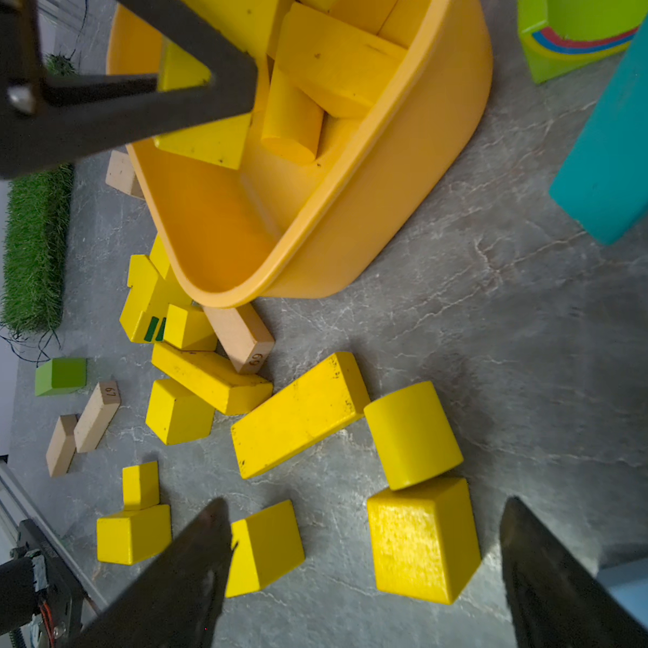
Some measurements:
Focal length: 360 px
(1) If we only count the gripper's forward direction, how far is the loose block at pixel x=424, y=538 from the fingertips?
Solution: 1.6cm along the approach axis.
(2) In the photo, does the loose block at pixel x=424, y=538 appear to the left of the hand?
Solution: no
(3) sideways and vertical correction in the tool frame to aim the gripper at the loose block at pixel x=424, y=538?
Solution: Go 2.1cm to the right and 3.0cm down.
